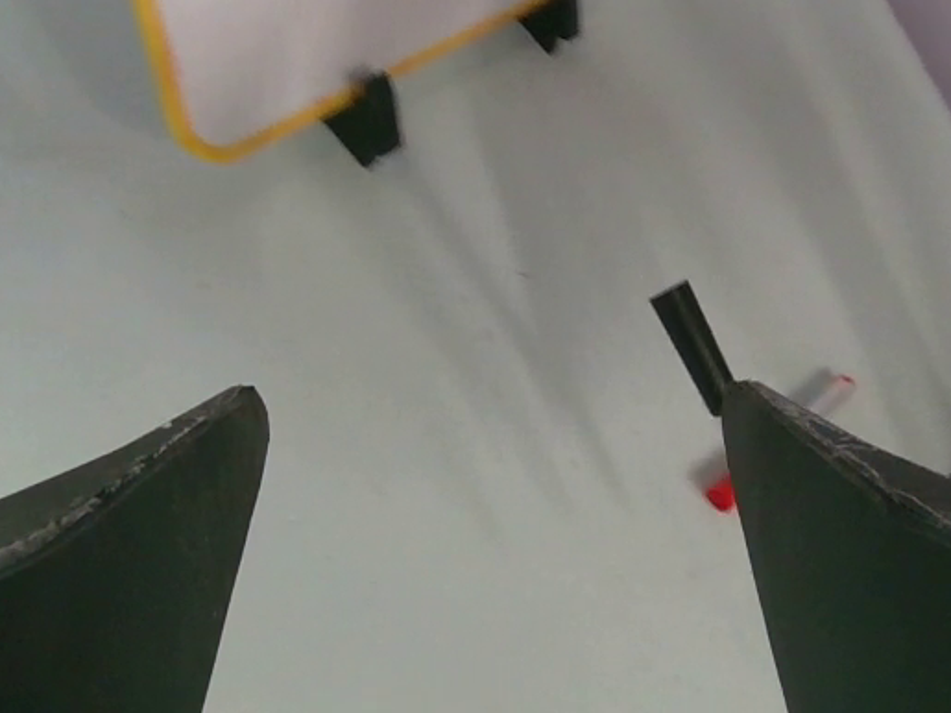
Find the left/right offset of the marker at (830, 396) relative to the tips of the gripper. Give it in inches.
7.0in right
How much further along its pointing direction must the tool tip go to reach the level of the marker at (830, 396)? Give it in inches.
6.0in
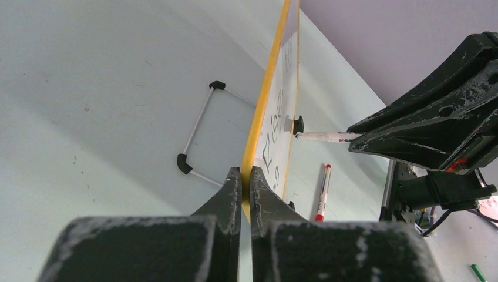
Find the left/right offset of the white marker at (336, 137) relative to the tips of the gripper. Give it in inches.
3.3in right
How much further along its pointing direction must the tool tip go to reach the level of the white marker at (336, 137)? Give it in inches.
3.0in
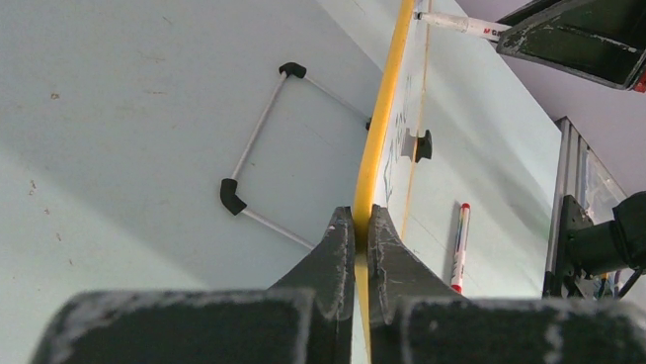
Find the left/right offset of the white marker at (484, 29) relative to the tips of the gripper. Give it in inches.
2.9in right
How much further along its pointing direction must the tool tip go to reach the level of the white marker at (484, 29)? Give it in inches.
5.9in
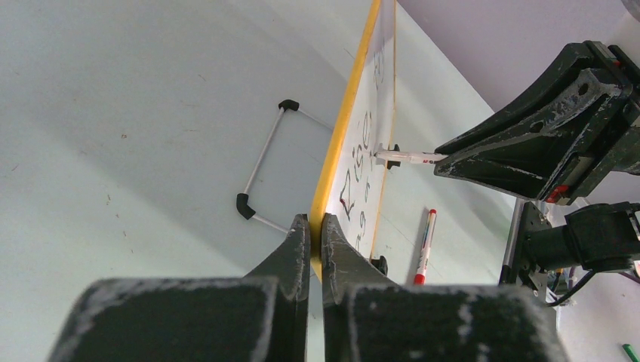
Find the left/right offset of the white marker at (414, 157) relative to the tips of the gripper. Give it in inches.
3.1in right
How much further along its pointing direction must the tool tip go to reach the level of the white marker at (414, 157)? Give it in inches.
4.2in
